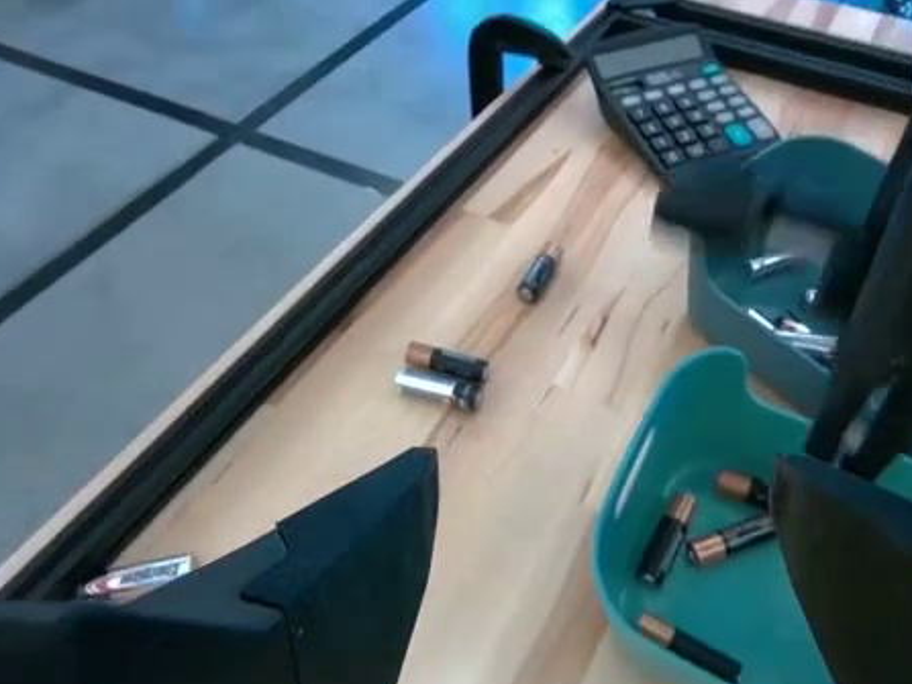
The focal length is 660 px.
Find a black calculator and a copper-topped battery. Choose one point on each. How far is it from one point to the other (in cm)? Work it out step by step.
Black calculator: pixel (674, 105), depth ≈ 53.5 cm
Copper-topped battery: pixel (664, 544), depth ≈ 31.6 cm
Difference in the image plane ≈ 30.1 cm
Depth difference = 53.5 − 31.6 = 21.9 cm
Total distance = √(difference in the image plane² + depth difference²) = √(30.1² + 21.9²) = 37.2 cm
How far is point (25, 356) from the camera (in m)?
1.460
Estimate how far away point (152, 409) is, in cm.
138.4
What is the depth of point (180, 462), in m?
0.341
